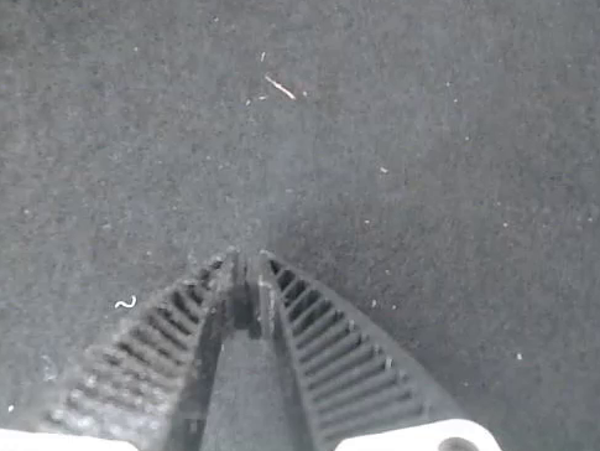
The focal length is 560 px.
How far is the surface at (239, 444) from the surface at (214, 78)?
8.6 centimetres

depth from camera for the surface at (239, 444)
13.3 centimetres

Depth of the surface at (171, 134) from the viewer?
13.5 centimetres

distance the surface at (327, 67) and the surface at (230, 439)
9.0 centimetres

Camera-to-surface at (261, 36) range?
13.5 centimetres

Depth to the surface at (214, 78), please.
13.5 centimetres

